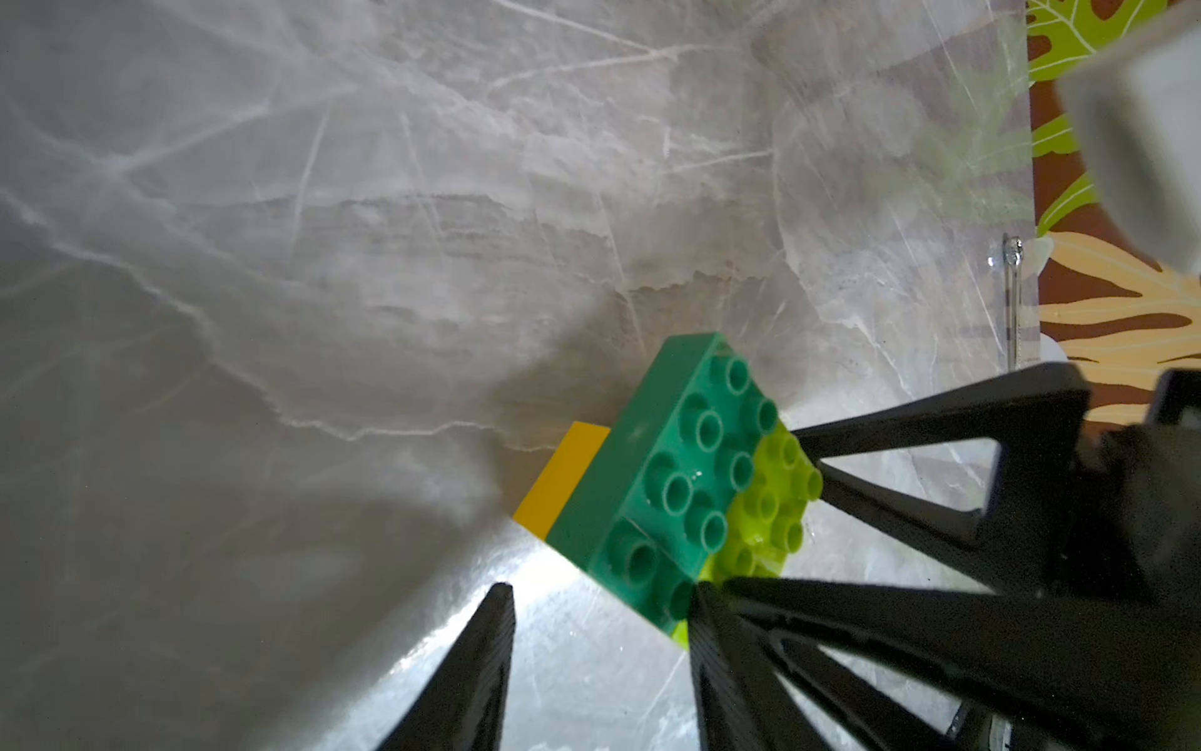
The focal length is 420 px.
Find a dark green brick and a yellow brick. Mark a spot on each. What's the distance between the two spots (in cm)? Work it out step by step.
Dark green brick: pixel (677, 480), depth ~ 9.8 cm
Yellow brick: pixel (561, 480), depth ~ 11.4 cm
Difference across the image ~ 2.9 cm
Depth difference = 11.4 - 9.8 = 1.6 cm
Straight-line distance = sqrt(difference across the image**2 + depth difference**2) = sqrt(2.9**2 + 1.6**2) = 3.3 cm
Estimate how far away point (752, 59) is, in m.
0.178
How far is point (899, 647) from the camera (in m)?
0.075
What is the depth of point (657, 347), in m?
0.148
